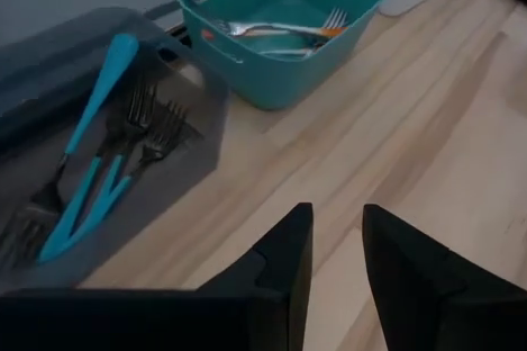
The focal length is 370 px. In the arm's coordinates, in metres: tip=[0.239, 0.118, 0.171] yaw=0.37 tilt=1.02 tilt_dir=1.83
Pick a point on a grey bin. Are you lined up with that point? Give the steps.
Grey bin: at (16, 101)
Going straight down, the gripper lands at: (278, 346)
Offset right in the image ≈ -0.215 m
Offset up in the image ≈ 0.152 m
Image right, in the arm's axes = (cos(yaw), sin(yaw)) = (cos(0.37), sin(0.37)) = (0.932, 0.362)
Image up, in the arm's axes = (-sin(yaw), cos(yaw)) = (-0.362, 0.932)
Move = offset right × image right + offset up × image up = -0.215 × (0.932, 0.362) + 0.152 × (-0.362, 0.932) = (-0.255, 0.064) m
Goal = tip + move = (0.239, 0.118) + (-0.255, 0.064) = (-0.016, 0.182) m
Length of the move = √((-0.255)² + 0.064²) = 0.263 m
Lined up (within 0.02 m)? 0.263 ≥ 0.02, so no
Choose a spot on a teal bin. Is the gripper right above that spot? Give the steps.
Teal bin: at (342, 0)
Going straight down, the gripper lands at: (278, 346)
Offset right in the image ≈ 0.050 m
Offset up in the image ≈ 0.366 m
Image right, in the arm's axes = (cos(yaw), sin(yaw)) = (cos(0.37), sin(0.37)) = (0.932, 0.362)
Image up, in the arm's axes = (-sin(yaw), cos(yaw)) = (-0.362, 0.932)
Move = offset right × image right + offset up × image up = 0.050 × (0.932, 0.362) + 0.366 × (-0.362, 0.932) = (-0.086, 0.359) m
Goal = tip + move = (0.239, 0.118) + (-0.086, 0.359) = (0.153, 0.477) m
Length of the move = √((-0.086)² + 0.359²) = 0.369 m
Lined up (within 0.02 m)? 0.369 ≥ 0.02, so no
